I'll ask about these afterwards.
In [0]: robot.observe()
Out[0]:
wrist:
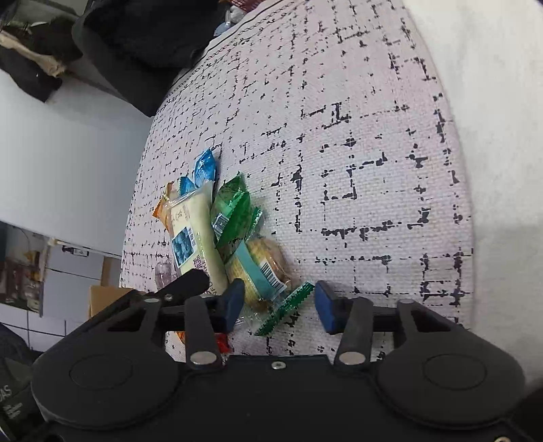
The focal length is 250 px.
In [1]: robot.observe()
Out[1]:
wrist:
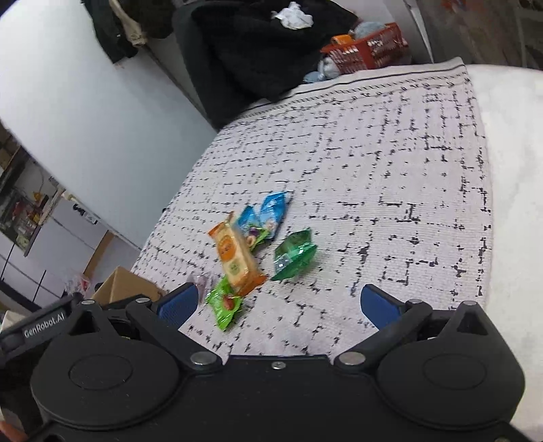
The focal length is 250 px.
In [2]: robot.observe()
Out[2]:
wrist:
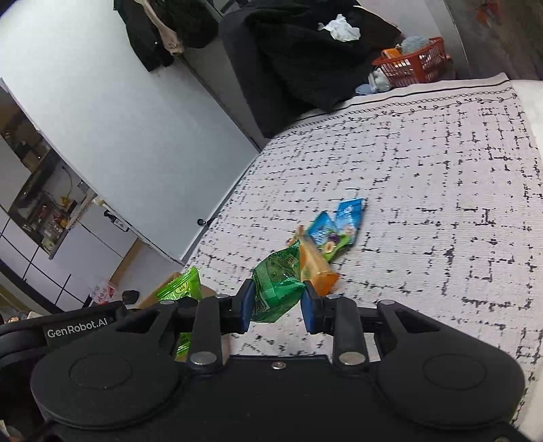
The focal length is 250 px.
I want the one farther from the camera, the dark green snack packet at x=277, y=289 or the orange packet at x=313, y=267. The orange packet
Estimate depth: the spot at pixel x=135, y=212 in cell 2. Around 125.2 cm
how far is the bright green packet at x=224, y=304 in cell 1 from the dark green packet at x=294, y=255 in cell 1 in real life Around 10.5 cm
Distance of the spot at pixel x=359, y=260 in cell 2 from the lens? Around 27.7 cm
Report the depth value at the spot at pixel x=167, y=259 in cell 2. Around 166.3 cm
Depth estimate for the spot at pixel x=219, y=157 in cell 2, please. Around 155.9 cm
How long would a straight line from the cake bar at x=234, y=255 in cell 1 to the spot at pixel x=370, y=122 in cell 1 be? Around 26.3 cm
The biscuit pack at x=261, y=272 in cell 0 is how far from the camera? Around 17.0 cm
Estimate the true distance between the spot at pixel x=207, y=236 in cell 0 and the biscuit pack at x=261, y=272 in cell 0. Around 6.5 cm
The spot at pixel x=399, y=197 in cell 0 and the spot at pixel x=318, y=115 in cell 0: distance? Around 9.8 cm
